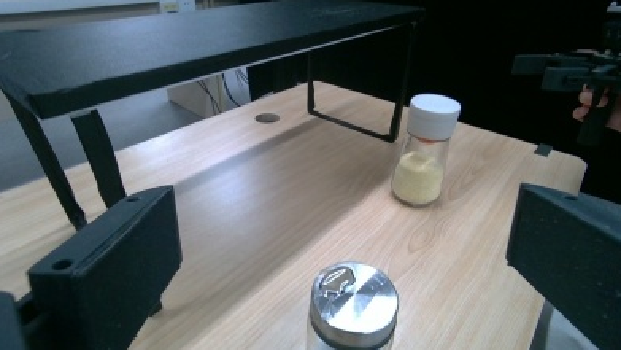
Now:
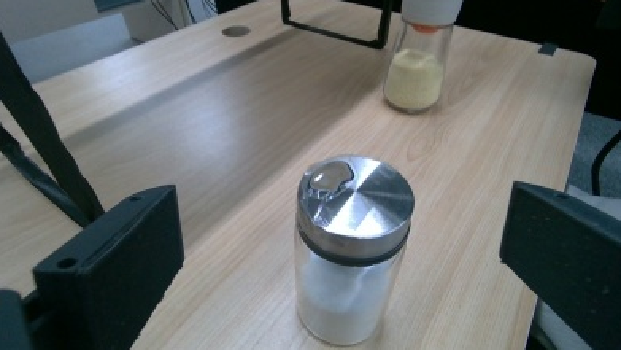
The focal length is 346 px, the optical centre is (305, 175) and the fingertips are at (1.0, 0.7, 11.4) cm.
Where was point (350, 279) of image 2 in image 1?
out of view
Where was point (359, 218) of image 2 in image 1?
[356, 316]
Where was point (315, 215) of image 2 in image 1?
[323, 311]
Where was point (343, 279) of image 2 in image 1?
out of view
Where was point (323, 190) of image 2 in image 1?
[331, 291]
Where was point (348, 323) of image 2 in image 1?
out of view
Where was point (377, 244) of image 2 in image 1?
[369, 338]
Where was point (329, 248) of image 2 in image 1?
[332, 338]
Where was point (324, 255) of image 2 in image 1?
[328, 342]
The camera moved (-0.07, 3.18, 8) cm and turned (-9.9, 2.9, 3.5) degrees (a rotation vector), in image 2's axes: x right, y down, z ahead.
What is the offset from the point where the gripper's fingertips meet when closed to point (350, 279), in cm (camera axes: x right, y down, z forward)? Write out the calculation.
Same point in image 1: out of view, so can't triangulate
Depth by eye ≈ 20.7 cm
Right of the camera = (x − centre x) × depth ÷ focal length = (350 − 305) × 20.7 ÷ 346 = 2.7 cm
Down from the camera = (y − centre y) × depth ÷ focal length = (279 − 175) × 20.7 ÷ 346 = 6.2 cm
From the fingertips = (right, down, depth) − fingertips = (2.7, 6.2, 20.7) − (1.0, 0.7, 11.4) = (1.7, 5.5, 9.3) cm
Between the fingers? no
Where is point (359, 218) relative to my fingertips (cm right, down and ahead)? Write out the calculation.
Same point in image 1: (356, 316)
Lens distortion: small
With the camera's turn undone = (356, 316) rotated by (9.9, -2.9, -3.5) degrees = (342, 247)
Parallax in y = 247 − 218 = 29 px
Pixels from centre = 247 − 175 = 72 px
Depth = (focal length × move down − pixels from centre × move ahead) ÷ parallax = (346 × 3.18 − 72 × 8) ÷ 29 = (1100.28 − 576) ÷ 29 = 524.28 ÷ 29 = 18.1 cm
Right of the camera = (x − centre x) × depth ÷ focal length = (359 − 305) × 18.1 ÷ 346 = 2.8 cm
Down from the camera = (y − centre y) × depth ÷ focal length = (218 − 175) × 18.1 ÷ 346 = 2.2 cm
From the fingertips = (right, down, depth) − fingertips = (2.8, 2.2, 18.1) − (1.0, 0.7, 11.4) = (1.8, 1.5, 6.7) cm
Between the fingers? no
